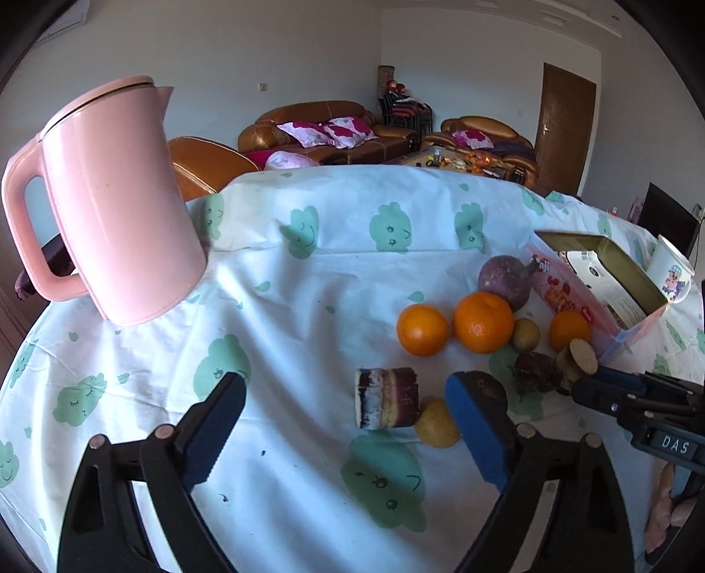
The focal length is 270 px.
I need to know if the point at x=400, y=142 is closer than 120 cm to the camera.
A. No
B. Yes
A. No
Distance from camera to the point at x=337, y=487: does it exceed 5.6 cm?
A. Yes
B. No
A. Yes
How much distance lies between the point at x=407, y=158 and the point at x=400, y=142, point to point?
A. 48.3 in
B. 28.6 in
A. 48.3 in
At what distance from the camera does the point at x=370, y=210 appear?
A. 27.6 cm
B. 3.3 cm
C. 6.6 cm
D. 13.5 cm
A. 27.6 cm
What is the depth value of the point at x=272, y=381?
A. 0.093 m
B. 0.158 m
B. 0.158 m
